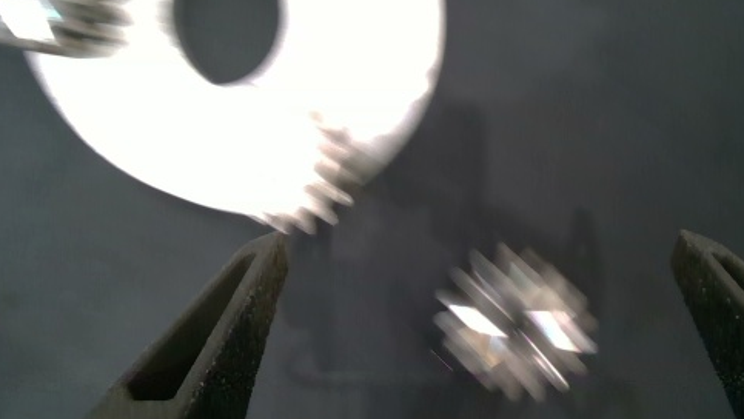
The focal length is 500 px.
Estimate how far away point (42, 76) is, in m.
0.177
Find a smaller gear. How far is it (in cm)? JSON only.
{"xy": [516, 324], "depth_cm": 21.2}
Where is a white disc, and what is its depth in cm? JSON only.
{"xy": [216, 144], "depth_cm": 18.5}
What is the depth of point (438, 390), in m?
0.220
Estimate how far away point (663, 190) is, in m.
0.199
